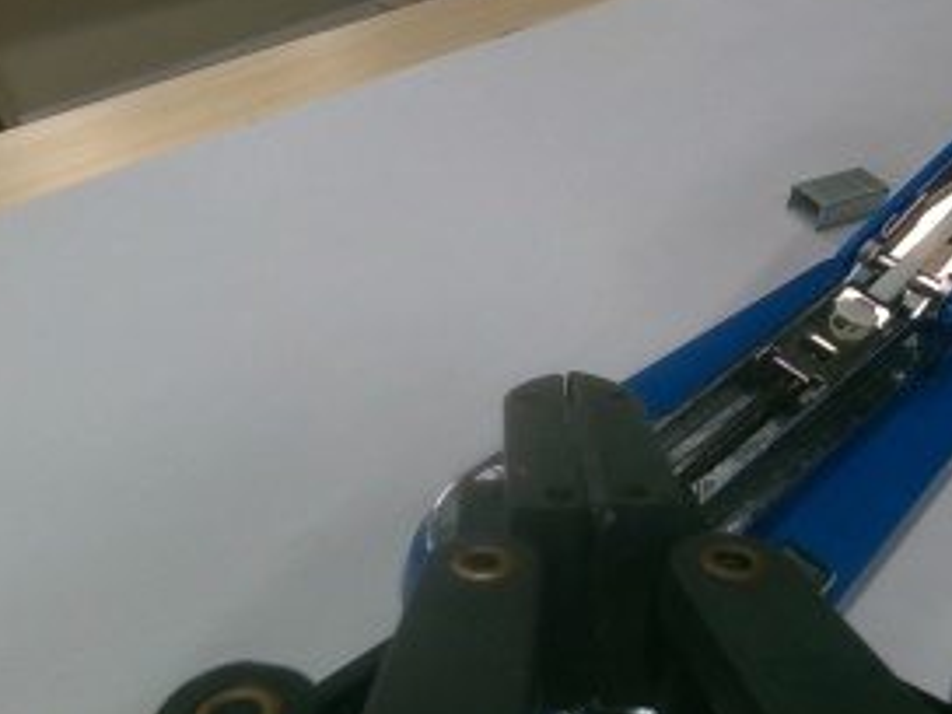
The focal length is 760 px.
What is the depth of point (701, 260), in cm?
19.7
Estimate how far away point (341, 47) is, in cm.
34.4
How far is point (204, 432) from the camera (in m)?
0.16
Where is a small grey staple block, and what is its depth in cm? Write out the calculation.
Pixel: (838, 197)
Opposite edges: (797, 209), (885, 187)
Size in pixels = √((885 − 797)² + (209 − 187)²) = 91 px
Real size ≈ 2.4 cm
Distance = focal length × real size / size in pixels = 760 × 2.4 / 91 = 20.0 cm
